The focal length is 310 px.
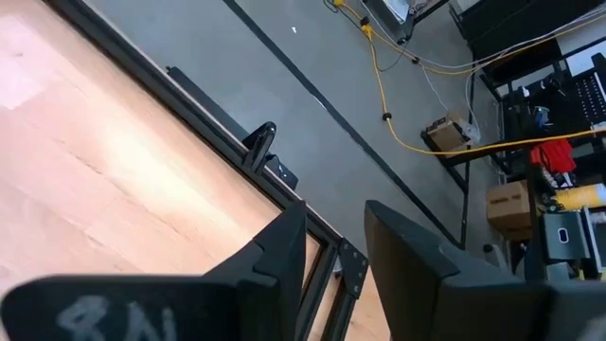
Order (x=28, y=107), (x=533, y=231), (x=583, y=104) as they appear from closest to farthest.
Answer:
1. (x=28, y=107)
2. (x=533, y=231)
3. (x=583, y=104)

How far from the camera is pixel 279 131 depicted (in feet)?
5.27

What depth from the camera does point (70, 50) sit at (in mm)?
298

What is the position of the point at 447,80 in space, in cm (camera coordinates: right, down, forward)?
(157.6, -96.1, 333.3)

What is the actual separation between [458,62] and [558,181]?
8.323 ft

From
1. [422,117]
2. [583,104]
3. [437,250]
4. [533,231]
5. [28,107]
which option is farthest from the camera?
[422,117]

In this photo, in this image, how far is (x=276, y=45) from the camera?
69.71 inches

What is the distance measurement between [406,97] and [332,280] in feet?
8.18

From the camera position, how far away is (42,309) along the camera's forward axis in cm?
3.3

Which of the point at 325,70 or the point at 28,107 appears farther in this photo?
the point at 325,70

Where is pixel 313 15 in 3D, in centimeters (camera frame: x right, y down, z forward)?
(7.7, -105.4, 210.4)

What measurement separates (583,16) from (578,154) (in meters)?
2.54

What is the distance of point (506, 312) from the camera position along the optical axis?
1.68 inches

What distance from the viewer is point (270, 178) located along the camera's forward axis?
0.38m

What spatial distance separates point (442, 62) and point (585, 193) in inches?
89.50

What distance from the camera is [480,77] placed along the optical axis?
13.568 ft

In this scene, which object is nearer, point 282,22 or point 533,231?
point 533,231

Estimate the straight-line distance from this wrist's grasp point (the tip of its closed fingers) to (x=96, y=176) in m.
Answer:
0.27

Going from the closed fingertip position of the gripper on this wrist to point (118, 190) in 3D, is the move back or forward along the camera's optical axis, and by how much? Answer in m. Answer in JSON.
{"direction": "forward", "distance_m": 0.181}

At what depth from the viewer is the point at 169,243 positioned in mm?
304

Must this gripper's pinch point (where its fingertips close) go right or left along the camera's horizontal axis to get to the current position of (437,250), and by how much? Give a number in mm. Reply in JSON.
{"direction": "right", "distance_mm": 22}

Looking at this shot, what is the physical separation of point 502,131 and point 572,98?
263.7cm

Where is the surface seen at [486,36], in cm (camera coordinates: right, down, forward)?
(239.2, -173.0, 397.1)

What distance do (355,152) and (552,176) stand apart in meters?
1.09

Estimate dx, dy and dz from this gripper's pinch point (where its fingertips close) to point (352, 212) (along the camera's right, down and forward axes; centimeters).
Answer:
(27.7, 23.1, 166.5)

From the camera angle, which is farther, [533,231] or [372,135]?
[372,135]

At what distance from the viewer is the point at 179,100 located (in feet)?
1.11
